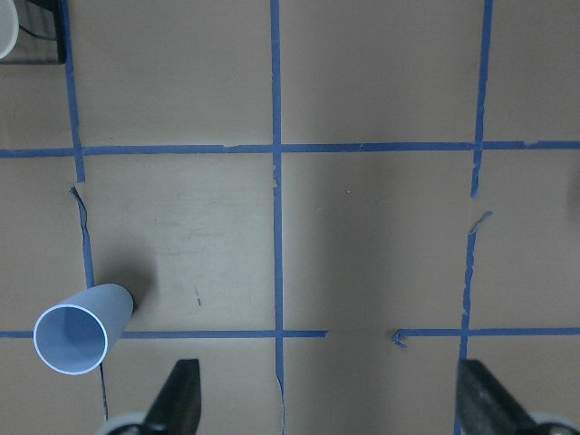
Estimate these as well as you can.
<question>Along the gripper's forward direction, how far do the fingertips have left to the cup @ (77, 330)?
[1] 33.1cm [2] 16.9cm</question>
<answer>[1] 33.1cm</answer>
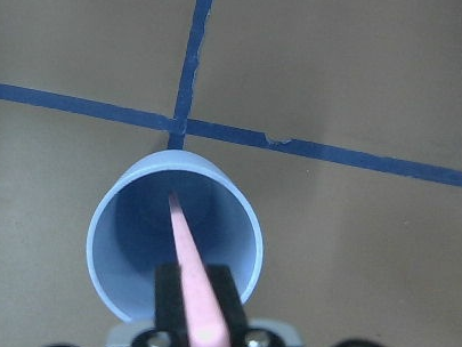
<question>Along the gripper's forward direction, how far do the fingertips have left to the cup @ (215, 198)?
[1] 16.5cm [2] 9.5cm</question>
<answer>[1] 16.5cm</answer>
